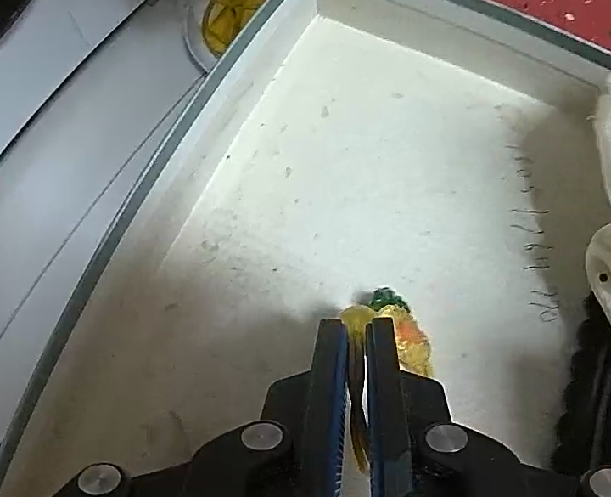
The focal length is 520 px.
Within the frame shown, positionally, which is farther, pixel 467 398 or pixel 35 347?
pixel 35 347

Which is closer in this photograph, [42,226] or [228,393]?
[228,393]

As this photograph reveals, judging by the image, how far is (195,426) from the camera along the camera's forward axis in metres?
0.150

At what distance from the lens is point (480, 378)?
148 millimetres

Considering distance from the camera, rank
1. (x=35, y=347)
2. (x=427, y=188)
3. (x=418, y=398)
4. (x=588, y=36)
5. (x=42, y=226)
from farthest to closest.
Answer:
1. (x=42, y=226)
2. (x=35, y=347)
3. (x=588, y=36)
4. (x=427, y=188)
5. (x=418, y=398)

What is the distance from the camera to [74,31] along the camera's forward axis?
0.784 metres

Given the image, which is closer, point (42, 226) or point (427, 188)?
point (427, 188)

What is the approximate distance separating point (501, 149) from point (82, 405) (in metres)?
0.164

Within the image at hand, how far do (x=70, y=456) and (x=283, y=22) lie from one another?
0.542 ft

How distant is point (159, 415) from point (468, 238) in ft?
0.368

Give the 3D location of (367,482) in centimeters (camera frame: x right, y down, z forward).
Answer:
(1.6, 6.8, 13.9)

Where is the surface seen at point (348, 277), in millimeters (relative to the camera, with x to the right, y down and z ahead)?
(13, 9, 162)

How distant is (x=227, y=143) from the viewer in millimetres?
178

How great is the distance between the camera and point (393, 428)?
0.276 feet

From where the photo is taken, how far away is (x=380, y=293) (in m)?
0.153

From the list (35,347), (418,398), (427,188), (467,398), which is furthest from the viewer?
(35,347)

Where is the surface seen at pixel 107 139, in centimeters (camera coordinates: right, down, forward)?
(-34.6, -18.0, 84.8)

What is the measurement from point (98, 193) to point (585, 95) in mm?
794

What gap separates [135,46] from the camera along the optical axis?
2.963 ft

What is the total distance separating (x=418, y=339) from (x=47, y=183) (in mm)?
848

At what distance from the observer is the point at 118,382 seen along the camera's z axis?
0.512ft

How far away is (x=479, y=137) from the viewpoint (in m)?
0.175

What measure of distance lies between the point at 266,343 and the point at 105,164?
0.772 m
